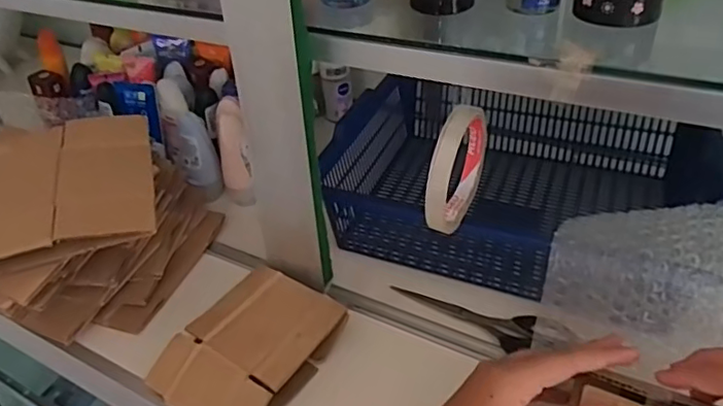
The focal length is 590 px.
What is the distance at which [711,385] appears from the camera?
0.36 m

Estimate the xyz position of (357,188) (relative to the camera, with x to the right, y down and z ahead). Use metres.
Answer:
(-0.006, -0.017, 0.645)

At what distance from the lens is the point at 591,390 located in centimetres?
39.6

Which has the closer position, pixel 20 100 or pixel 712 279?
pixel 712 279

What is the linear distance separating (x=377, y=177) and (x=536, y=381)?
342mm

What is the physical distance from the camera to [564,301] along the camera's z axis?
18.36 inches

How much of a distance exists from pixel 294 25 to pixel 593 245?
0.27 metres

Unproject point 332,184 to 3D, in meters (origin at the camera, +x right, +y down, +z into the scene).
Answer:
(-0.031, -0.019, 0.588)

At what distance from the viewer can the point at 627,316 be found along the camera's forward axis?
0.45m

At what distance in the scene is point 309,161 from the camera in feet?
1.48

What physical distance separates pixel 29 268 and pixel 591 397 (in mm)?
409

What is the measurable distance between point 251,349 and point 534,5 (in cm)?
32.8

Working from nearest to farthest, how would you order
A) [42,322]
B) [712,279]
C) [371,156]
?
[712,279]
[42,322]
[371,156]

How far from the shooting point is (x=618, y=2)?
0.37 meters

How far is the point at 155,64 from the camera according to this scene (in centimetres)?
71.0

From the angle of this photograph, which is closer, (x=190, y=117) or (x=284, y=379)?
(x=284, y=379)

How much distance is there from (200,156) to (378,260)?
222mm

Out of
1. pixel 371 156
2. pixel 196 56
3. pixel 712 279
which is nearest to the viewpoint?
pixel 712 279

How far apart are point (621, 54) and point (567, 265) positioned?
15.9 cm

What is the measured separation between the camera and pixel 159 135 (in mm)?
676

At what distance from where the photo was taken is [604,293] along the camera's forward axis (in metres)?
0.45

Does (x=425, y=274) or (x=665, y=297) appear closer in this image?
(x=665, y=297)

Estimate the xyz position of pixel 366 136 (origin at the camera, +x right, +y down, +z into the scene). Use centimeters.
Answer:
(0.4, -7.4, 64.4)
